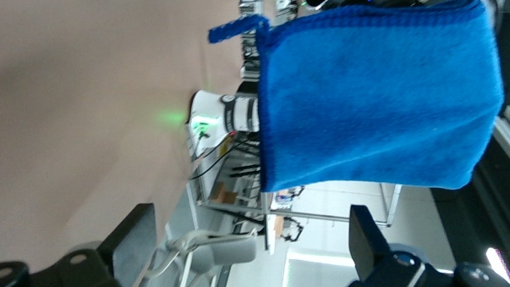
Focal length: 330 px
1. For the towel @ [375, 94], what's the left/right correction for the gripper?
Right: 3.0 in
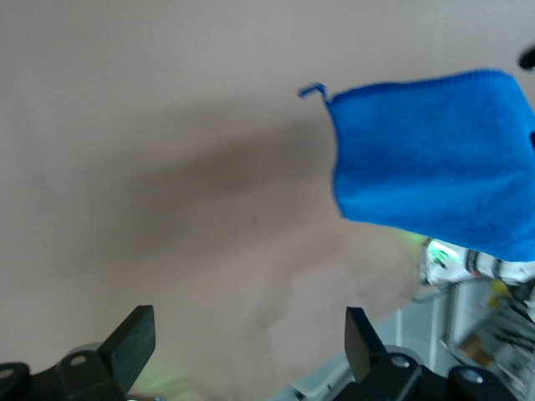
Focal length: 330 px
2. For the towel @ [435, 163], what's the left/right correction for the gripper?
Right: 6.5 in
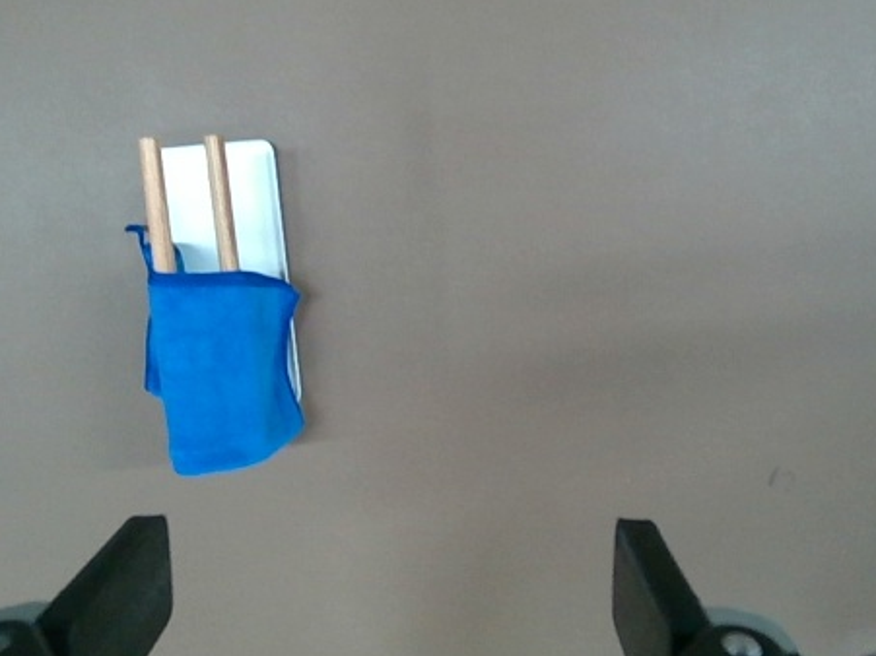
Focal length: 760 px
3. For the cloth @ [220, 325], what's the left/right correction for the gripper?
Left: 6.1 in
